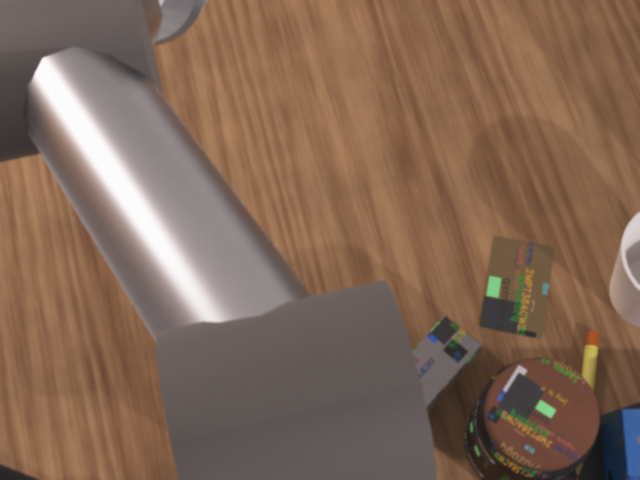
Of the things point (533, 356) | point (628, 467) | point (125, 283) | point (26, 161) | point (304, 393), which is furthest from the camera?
point (26, 161)

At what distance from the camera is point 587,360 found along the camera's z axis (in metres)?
0.880

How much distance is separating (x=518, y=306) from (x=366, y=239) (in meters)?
0.145

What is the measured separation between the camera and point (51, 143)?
456 mm

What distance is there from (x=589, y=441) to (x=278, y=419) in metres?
0.453

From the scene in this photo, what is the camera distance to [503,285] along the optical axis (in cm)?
91.6

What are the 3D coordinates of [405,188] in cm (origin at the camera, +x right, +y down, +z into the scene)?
(7.7, -4.7, 95.2)

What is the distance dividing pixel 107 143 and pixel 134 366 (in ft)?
1.608

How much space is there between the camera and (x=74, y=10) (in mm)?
472

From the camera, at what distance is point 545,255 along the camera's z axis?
925 millimetres

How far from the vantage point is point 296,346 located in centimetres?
36.0

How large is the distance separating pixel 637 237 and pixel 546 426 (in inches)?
8.24

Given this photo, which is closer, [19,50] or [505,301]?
[19,50]

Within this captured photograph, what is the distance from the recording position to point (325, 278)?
92.2 centimetres

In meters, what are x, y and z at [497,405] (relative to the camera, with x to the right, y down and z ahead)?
(0.128, 0.119, 0.756)

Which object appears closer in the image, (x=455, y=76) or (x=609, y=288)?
(x=609, y=288)

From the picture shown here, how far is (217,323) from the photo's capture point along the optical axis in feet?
1.244
